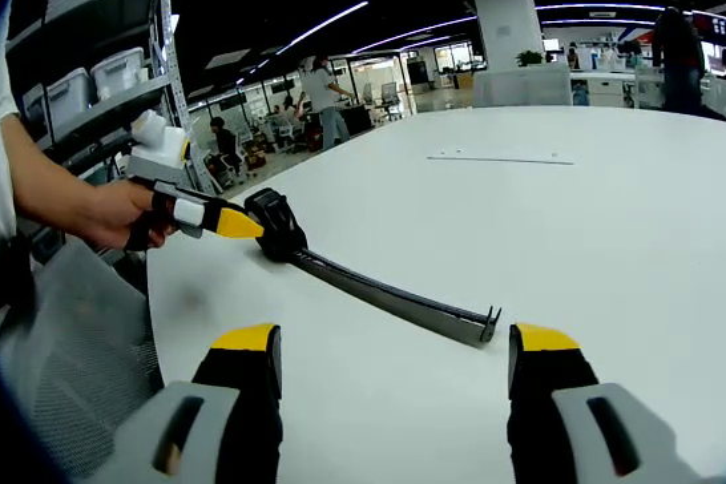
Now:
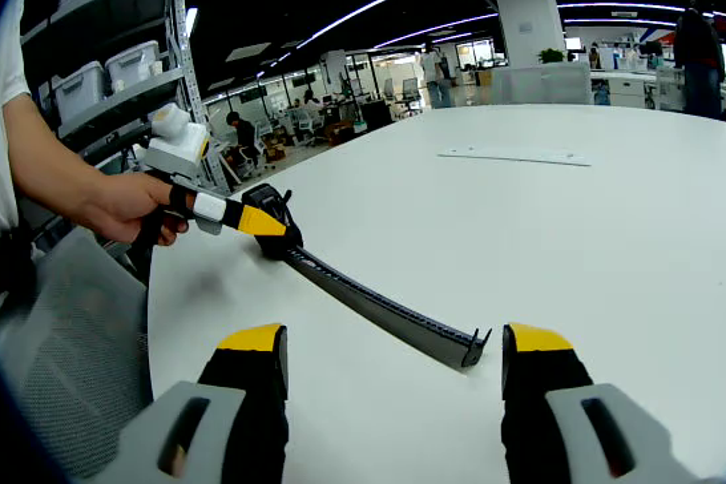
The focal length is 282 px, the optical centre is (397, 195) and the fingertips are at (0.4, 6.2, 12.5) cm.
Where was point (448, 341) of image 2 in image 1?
[464, 322]
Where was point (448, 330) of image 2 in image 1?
[463, 312]
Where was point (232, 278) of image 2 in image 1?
[235, 281]
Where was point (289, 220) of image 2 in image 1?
[293, 223]
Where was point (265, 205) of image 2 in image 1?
[270, 208]
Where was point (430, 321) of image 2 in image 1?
[444, 306]
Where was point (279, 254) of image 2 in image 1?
[285, 256]
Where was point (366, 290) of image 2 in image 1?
[378, 284]
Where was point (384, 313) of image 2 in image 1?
[399, 302]
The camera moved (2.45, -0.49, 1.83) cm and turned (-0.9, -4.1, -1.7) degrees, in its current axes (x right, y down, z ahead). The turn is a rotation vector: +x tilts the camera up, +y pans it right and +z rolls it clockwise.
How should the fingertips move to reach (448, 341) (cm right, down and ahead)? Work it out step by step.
Match in image 1: (464, 322)
Lens distortion: significant, but it mostly cancels in the depth
With the camera's turn undone = (464, 322) rotated by (0.9, 4.1, 1.7) degrees = (481, 321)
Shift in x = 481 − 448 = 33 px
Pixels from centre = 481 − 397 = 84 px
Depth = (focal length × move right − pixels from centre × move ahead) ÷ shift = (282 × 2.45 − 84 × 1.83) ÷ 33 = (690.9 − 153.72) ÷ 33 = 537.18 ÷ 33 = 16.3 cm
Right of the camera ≈ 3.3 cm
Down from the camera ≈ 9.5 cm
From the fingertips = (right, down, depth) − fingertips = (3.3, 9.5, 16.3) − (0.4, 6.2, 12.5) = (2.9, 3.3, 3.8) cm
Would closing now pinch that exact spot? no
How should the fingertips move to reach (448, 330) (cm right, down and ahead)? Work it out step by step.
Match in image 1: (463, 312)
Lens distortion: small
With the camera's turn undone = (463, 312) rotated by (0.9, 4.1, 1.7) degrees = (481, 311)
Shift in x = 481 − 448 = 33 px
Pixels from centre = 481 − 397 = 84 px
Depth = (focal length × move right − pixels from centre × move ahead) ÷ shift = (282 × 2.45 − 84 × 1.83) ÷ 33 = (690.9 − 153.72) ÷ 33 = 537.18 ÷ 33 = 16.3 cm
Right of the camera ≈ 3.3 cm
Down from the camera ≈ 8.6 cm
From the fingertips = (right, down, depth) − fingertips = (3.3, 8.6, 16.3) − (0.4, 6.2, 12.5) = (2.9, 2.4, 3.8) cm
Would closing now pinch that exact spot? no
